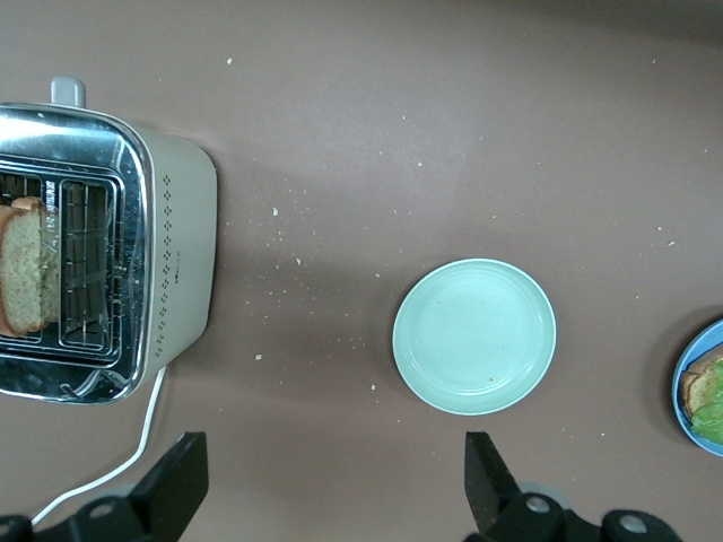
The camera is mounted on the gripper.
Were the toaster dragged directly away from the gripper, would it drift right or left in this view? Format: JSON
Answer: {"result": "left"}
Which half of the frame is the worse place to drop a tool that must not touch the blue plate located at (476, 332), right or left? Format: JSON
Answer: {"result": "right"}
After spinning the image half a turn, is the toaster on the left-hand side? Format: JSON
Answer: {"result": "no"}
